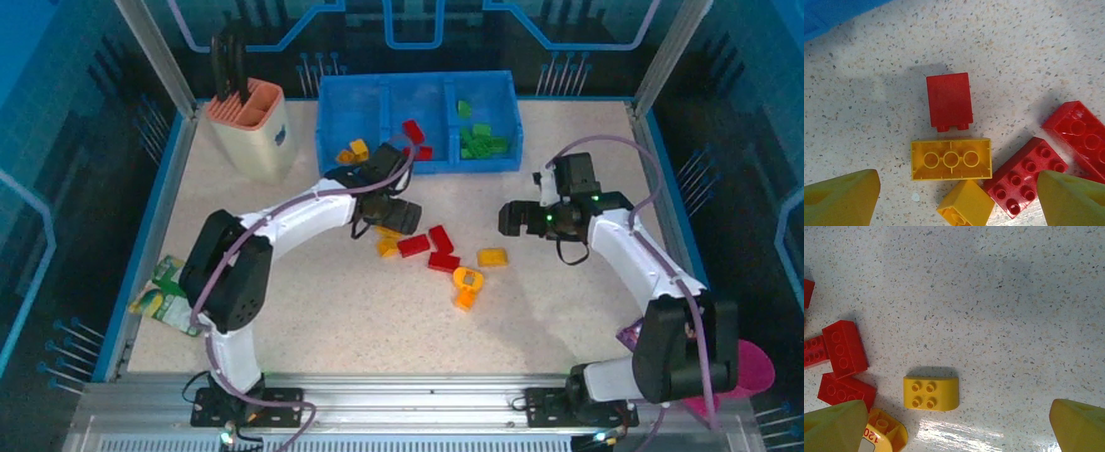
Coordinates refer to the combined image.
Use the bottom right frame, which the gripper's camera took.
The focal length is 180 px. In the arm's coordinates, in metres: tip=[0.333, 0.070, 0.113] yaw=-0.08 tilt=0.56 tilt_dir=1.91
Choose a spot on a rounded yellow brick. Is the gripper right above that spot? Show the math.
Rounded yellow brick: pixel (930, 393)
Spot straight below the gripper: (981, 378)
Error right in the picture ~ -0.049 m
Error up in the picture ~ -0.014 m
Picture right, in the arm's axes = (cos(yaw), sin(yaw)) = (cos(-0.08), sin(-0.08)) = (0.997, -0.080)
Picture up, in the arm's axes = (-sin(yaw), cos(yaw)) = (0.080, 0.997)
Move = error right * picture right + error up * picture up = -0.049 * (0.997, -0.080) + (-0.014) * (0.080, 0.997) = (-0.050, -0.010) m
New position = tip + move = (0.333, 0.070) + (-0.050, -0.010) = (0.283, 0.060) m
Distance to move = sqrt((-0.050)**2 + (-0.010)**2) = 0.051 m
Lined up (within 0.02 m)? 0.051 >= 0.02, so no
